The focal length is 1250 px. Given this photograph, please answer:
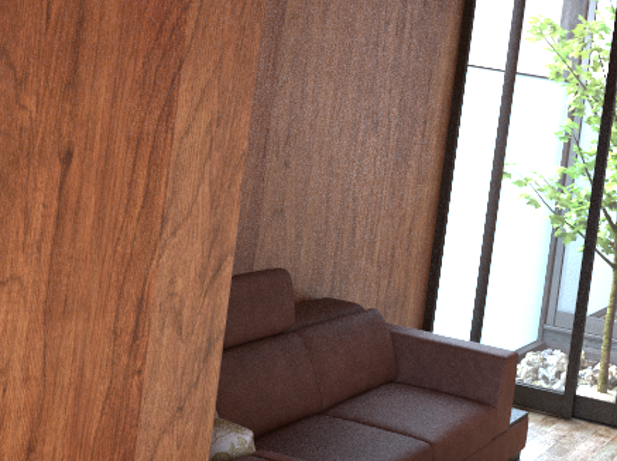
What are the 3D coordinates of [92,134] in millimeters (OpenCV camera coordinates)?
(-363, -163, 2135)

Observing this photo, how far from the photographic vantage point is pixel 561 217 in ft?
18.5

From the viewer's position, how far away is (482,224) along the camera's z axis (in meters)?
5.81

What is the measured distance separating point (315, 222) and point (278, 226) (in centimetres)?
28

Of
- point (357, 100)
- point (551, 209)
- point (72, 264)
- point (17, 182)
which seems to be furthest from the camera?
point (551, 209)

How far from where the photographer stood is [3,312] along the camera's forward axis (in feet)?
6.64

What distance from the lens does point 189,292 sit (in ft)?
8.20

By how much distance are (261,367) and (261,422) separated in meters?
0.18

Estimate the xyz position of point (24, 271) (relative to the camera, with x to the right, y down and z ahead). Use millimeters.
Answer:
(-451, 63, 2050)

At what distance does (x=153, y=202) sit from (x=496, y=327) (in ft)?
12.2

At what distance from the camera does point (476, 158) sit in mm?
5805

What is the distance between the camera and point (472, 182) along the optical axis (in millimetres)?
5825

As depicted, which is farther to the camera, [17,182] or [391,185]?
[391,185]

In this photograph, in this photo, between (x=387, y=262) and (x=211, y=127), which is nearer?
(x=211, y=127)

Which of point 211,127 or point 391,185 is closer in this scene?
point 211,127

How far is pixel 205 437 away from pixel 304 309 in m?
1.95

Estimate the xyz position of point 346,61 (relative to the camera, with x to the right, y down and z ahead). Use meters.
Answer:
(0.15, -0.65, 4.80)

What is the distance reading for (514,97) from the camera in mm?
5698

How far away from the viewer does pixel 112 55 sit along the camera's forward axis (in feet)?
7.03

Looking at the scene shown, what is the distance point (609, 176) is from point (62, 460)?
3824 millimetres

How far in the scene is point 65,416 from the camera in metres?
2.22

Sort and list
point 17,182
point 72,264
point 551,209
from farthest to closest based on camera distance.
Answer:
point 551,209, point 72,264, point 17,182

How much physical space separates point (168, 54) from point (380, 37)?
9.30 feet
